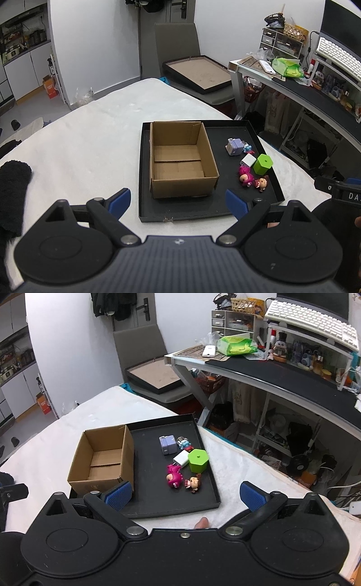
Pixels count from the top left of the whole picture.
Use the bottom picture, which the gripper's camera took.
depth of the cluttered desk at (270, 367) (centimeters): 43.2
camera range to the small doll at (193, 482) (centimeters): 38.9
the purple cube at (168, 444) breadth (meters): 0.042
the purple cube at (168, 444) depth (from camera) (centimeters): 46.1
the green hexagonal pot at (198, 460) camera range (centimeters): 41.3
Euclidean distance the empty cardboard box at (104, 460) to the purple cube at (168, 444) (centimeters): 20.2
